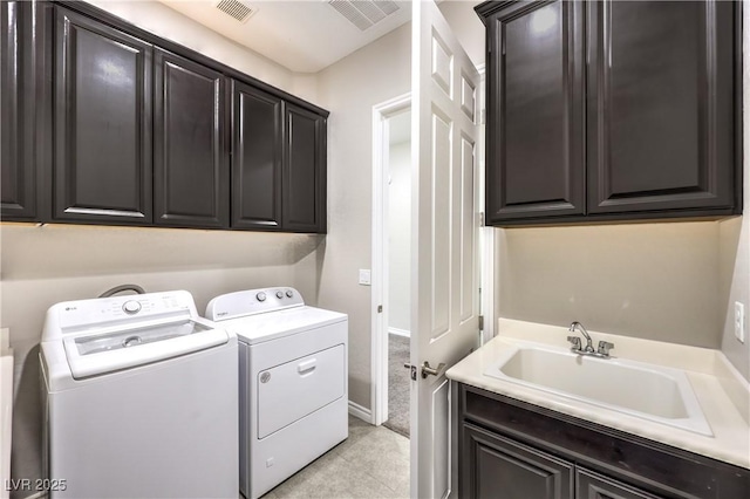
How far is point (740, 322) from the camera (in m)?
1.020
